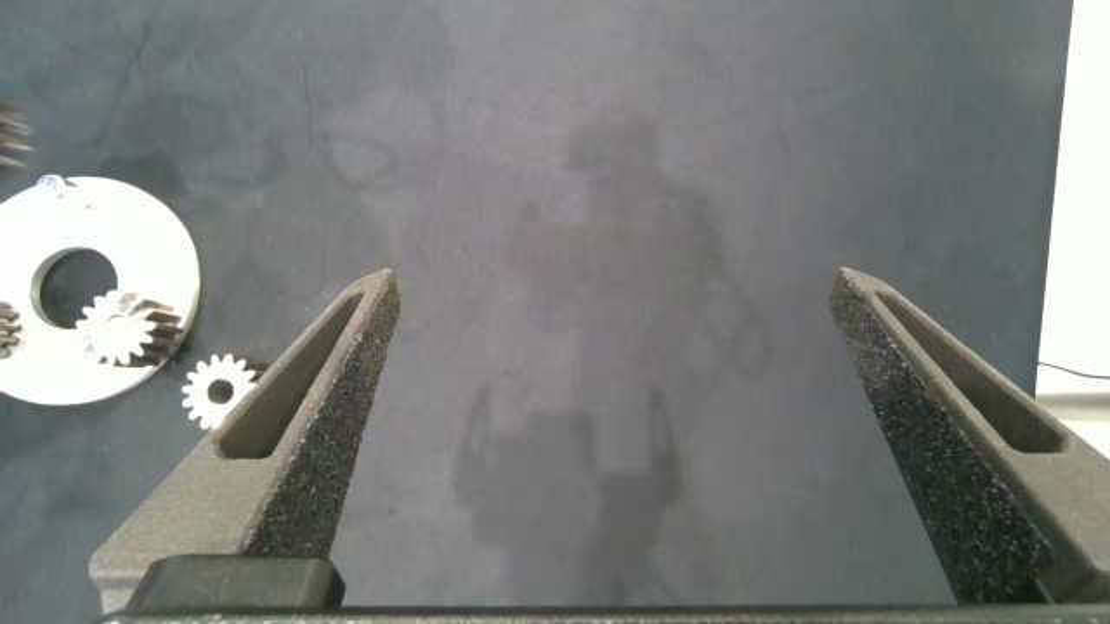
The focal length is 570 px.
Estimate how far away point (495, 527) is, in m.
0.332
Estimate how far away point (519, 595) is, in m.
0.327
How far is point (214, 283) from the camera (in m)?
0.346
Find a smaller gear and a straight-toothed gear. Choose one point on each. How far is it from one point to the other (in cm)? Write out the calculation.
Smaller gear: at (226, 378), depth ≈ 31.5 cm
Straight-toothed gear: at (9, 318), depth ≈ 32.5 cm
Gap across the image ≈ 13.6 cm
Depth gap = 32.5 - 31.5 = 1.0 cm
Distance = sqrt(gap across the image^2 + depth gap^2) = sqrt(13.6^2 + 1.0^2) = 13.6 cm
